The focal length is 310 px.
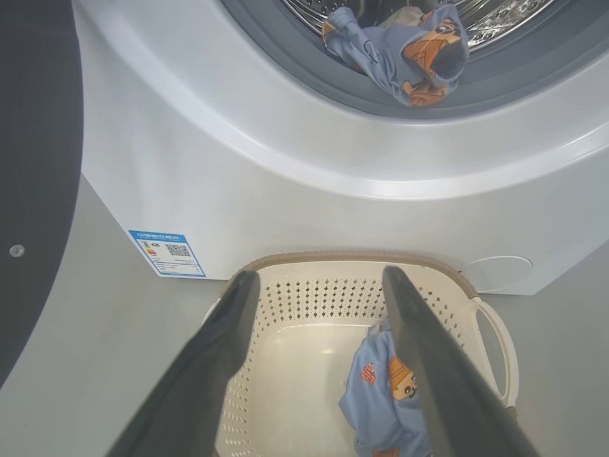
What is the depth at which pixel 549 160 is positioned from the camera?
0.880ft

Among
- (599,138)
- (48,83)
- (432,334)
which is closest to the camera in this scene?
(432,334)

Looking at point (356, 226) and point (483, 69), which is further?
point (356, 226)

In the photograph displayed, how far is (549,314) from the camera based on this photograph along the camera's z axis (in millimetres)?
471

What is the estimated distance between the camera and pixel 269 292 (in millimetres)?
412

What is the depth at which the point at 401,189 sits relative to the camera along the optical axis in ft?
1.039

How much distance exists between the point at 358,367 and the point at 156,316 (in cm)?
30.1

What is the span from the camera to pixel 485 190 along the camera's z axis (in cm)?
29.6

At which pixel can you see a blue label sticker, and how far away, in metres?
(169, 252), 0.430 metres

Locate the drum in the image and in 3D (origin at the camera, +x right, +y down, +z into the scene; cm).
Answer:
[502,24], at (18.3, -19.0, 26.6)

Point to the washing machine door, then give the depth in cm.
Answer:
(6, 190), 17.1 cm

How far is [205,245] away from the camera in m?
0.411

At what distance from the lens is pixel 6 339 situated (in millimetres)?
199

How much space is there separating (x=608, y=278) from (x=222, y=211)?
2.176 feet

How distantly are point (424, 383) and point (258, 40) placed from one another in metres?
0.247

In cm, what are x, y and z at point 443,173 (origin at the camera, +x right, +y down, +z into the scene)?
(14.0, -5.6, 30.6)

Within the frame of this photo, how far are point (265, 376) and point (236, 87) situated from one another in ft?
1.176

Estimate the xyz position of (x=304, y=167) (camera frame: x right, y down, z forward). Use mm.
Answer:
(0, -61, 310)

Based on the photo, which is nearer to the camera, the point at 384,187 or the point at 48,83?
the point at 48,83

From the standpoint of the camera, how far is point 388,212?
0.334 m
